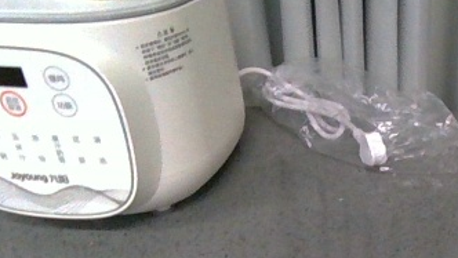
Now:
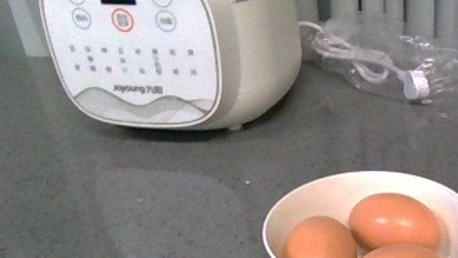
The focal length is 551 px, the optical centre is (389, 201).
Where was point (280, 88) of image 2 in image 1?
[216, 162]
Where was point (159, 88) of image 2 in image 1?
[64, 178]
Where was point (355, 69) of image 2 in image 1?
[308, 124]
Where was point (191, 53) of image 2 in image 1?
[97, 140]
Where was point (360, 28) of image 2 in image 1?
[315, 77]
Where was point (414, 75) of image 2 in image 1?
[370, 140]
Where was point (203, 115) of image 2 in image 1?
[118, 206]
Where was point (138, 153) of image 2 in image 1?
[45, 247]
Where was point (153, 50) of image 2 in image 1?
[53, 137]
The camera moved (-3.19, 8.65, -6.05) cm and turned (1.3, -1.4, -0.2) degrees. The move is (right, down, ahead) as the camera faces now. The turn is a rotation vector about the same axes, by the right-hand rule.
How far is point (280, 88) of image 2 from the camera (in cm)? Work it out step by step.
Match in image 1: (216, 162)
Lens distortion: small
With the camera's turn undone = (216, 162) rotated by (-1.3, 1.4, 0.2) degrees = (231, 174)
Shift in y = 174 - 88 = 86 px
Pixels from centre = 174 - 201 = -27 px
Depth = (focal length · move down - pixels from centre · move ahead) / shift = (551 · 8.65 - (-27) · (-6.05)) / 86 = (4766.15 - 163.35) / 86 = 4602.8 / 86 = 53.5 cm
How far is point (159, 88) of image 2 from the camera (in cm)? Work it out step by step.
Match in image 1: (64, 178)
Lens distortion: small
With the camera's turn undone = (64, 178) rotated by (-1.3, 1.4, 0.2) degrees = (82, 190)
Shift in y = 190 - 88 = 102 px
Pixels from centre = 190 - 201 = -11 px
Depth = (focal length · move down - pixels from centre · move ahead) / shift = (551 · 8.65 - (-11) · (-6.05)) / 102 = (4766.15 - 66.55) / 102 = 4699.6 / 102 = 46.1 cm
